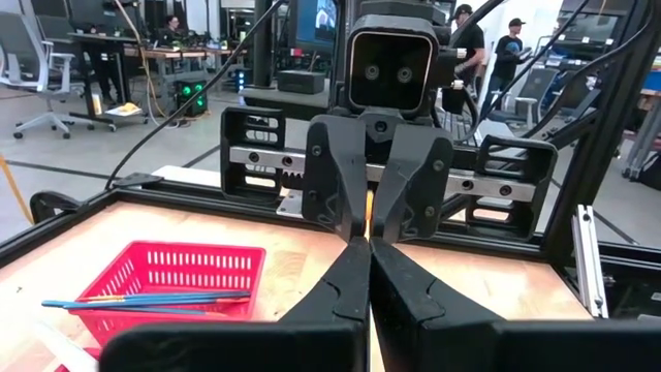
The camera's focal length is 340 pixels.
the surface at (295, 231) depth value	0.54 metres.
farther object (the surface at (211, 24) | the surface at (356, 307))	The surface at (211, 24).
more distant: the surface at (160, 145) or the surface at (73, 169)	The surface at (160, 145).
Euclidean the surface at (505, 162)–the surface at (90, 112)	4.57 metres.
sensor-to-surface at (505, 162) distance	0.19 metres.
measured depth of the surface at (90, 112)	3.69 metres.
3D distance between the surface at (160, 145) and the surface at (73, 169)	0.89 metres.
